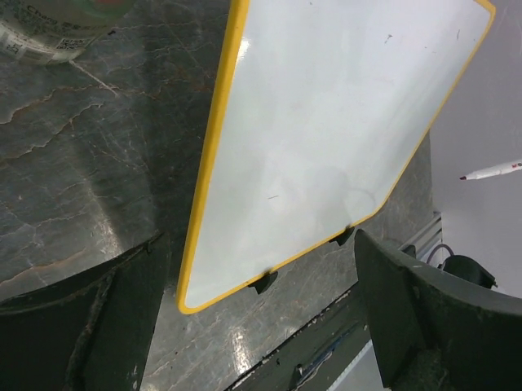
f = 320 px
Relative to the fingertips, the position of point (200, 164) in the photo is higher.
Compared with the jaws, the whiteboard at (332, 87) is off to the right.
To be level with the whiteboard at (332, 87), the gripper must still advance 0.109 metres.
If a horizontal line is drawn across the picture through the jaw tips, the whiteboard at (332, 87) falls above it.
